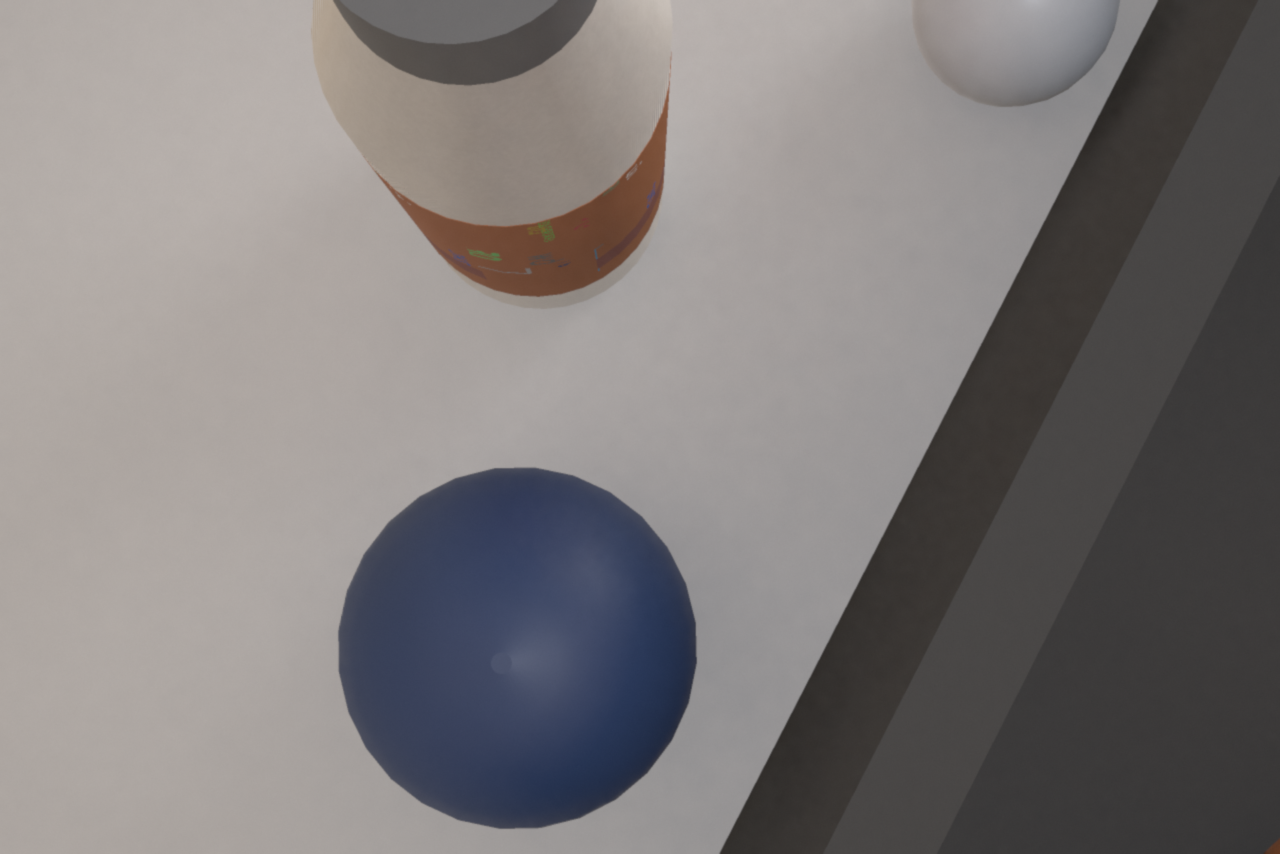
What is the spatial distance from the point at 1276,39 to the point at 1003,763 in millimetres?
129

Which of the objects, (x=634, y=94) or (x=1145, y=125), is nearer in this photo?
(x=634, y=94)

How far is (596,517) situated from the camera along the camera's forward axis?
0.213 meters

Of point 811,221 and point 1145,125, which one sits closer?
point 1145,125

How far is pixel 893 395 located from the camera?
10.16 inches

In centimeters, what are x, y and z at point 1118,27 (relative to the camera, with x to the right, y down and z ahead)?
(8.8, -7.4, 26.2)

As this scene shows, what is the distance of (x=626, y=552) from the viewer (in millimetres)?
211

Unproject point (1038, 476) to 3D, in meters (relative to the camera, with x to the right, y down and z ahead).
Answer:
(0.051, 0.006, 0.182)

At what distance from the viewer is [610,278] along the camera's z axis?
9.87 inches

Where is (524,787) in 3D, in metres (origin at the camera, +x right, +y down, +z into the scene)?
(-0.017, 0.052, 0.205)

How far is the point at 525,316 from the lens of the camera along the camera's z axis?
259 millimetres

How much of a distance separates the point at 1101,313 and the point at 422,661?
0.340 ft

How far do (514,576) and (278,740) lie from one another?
0.078 m

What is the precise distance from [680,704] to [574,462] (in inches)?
2.25

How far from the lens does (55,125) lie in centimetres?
26.1

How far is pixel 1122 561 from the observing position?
25.3cm

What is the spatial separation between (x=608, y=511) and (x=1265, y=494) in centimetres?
12.2

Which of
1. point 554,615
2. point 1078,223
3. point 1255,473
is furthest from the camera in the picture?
point 1255,473

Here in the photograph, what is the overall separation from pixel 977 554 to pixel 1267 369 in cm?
10.5

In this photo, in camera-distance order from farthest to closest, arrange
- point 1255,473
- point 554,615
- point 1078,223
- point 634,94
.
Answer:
point 1255,473
point 1078,223
point 554,615
point 634,94

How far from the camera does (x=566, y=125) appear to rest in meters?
0.162

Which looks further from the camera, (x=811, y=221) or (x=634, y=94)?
(x=811, y=221)

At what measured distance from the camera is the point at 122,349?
10.19 inches
